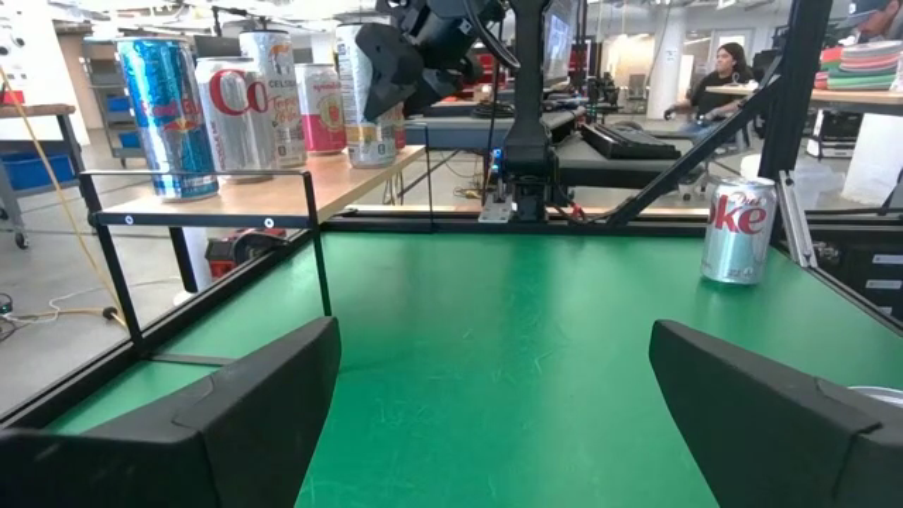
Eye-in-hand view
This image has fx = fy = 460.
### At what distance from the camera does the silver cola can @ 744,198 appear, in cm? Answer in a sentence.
The z-distance from the camera to the silver cola can @ 744,198 is 51.4 centimeters.

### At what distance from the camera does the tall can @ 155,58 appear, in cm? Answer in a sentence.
The z-distance from the camera to the tall can @ 155,58 is 36.5 centimeters.

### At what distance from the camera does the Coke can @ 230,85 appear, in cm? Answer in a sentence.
The z-distance from the camera to the Coke can @ 230,85 is 44.0 centimeters.

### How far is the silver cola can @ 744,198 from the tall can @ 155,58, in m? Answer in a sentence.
As the crow flies, the silver cola can @ 744,198 to the tall can @ 155,58 is 0.596 meters.

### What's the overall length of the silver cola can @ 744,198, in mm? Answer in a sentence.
The estimated length of the silver cola can @ 744,198 is 121 millimeters.

